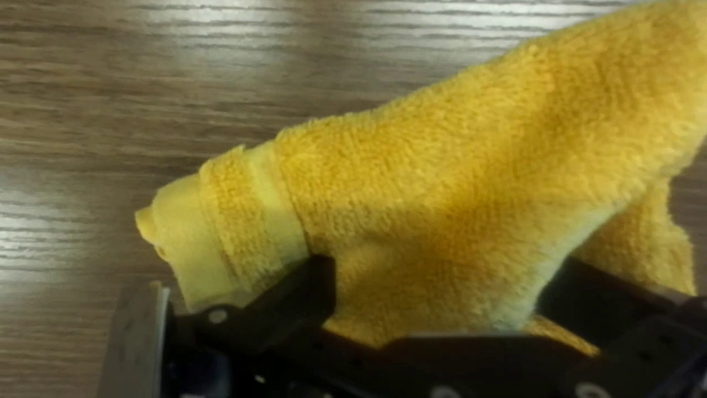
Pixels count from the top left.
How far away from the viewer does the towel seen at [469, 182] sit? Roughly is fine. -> 0.13 m
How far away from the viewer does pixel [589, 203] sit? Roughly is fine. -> 0.12 m
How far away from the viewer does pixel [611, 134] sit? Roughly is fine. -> 0.11 m
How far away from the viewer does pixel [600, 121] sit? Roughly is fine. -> 0.11 m
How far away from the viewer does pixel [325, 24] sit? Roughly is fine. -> 0.14 m
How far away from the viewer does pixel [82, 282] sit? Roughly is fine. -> 0.16 m
